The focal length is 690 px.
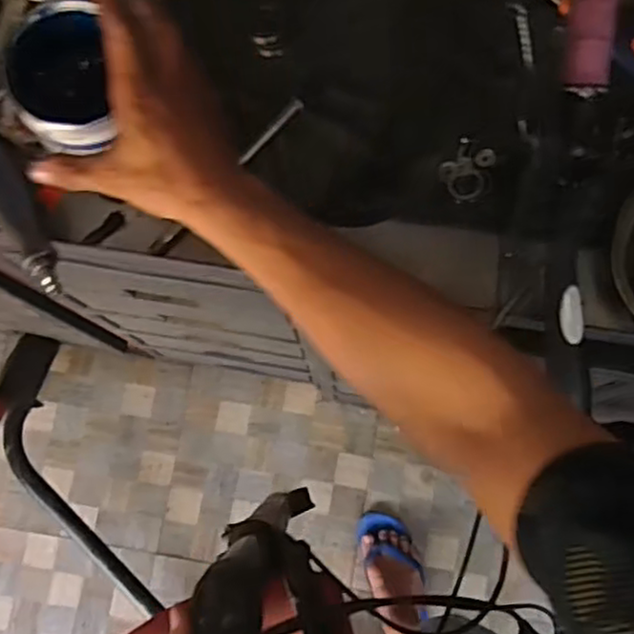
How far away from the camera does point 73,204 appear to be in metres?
0.600

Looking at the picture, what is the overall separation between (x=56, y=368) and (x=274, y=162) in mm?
995

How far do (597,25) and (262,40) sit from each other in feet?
0.946

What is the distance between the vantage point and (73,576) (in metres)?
1.347

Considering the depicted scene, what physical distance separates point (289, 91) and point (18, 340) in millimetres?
1043

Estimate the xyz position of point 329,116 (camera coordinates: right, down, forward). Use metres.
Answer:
(0.012, -0.170, 0.615)

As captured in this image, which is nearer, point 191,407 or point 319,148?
point 319,148

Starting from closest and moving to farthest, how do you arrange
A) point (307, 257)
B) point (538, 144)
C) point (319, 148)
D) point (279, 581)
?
1. point (307, 257)
2. point (538, 144)
3. point (279, 581)
4. point (319, 148)

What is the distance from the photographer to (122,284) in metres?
0.810

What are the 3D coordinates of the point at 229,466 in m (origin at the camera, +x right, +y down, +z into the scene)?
(-0.177, 0.305, 1.387)

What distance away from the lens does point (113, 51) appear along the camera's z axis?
48.0 cm

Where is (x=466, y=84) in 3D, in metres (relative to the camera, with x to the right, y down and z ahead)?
(0.131, -0.201, 0.623)

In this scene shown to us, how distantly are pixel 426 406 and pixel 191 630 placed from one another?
0.670ft

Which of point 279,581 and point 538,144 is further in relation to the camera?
point 279,581

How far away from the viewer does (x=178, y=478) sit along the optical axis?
1392 mm

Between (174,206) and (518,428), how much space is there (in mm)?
275

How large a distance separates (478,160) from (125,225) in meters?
0.306

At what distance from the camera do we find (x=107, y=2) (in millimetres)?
478

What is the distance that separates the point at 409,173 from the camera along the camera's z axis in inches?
23.92

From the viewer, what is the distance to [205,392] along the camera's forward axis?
1423mm

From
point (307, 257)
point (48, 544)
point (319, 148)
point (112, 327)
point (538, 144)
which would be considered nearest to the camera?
point (307, 257)

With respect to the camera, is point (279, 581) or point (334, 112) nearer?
point (279, 581)

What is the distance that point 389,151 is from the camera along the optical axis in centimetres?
61.1
